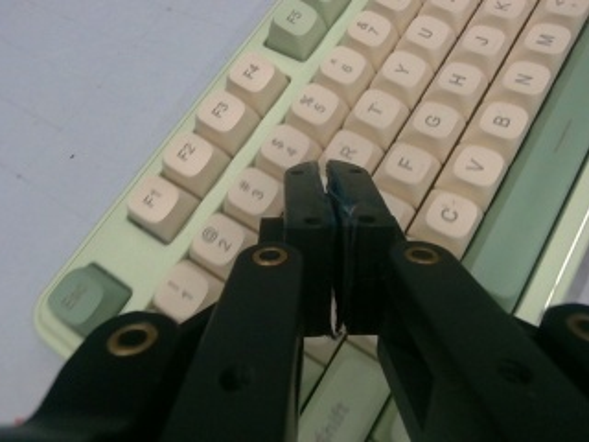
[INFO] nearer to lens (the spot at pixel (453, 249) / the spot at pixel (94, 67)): spot at pixel (453, 249)
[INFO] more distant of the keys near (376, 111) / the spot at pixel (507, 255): keys near (376, 111)
